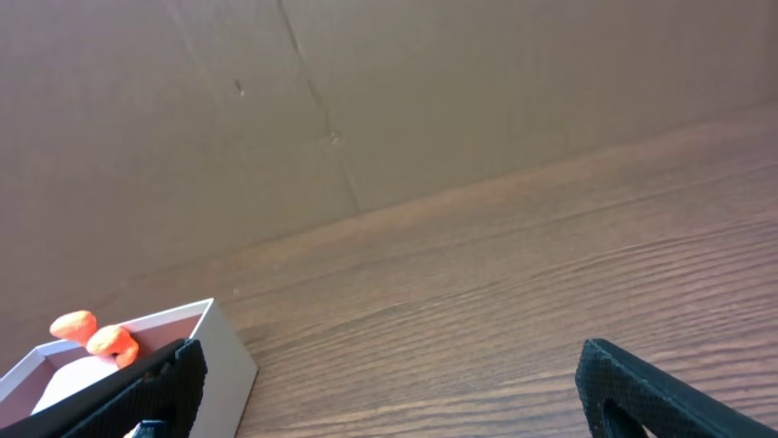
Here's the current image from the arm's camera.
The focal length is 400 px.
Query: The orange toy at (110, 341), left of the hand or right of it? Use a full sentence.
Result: In this image, the orange toy at (110, 341) sits on the gripper's left.
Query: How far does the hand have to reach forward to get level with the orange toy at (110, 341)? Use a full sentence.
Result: Depth-wise, along the approach, the orange toy at (110, 341) lies in front of the fingers by 190mm.
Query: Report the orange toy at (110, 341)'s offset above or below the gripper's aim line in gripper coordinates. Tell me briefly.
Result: Move 167mm down.
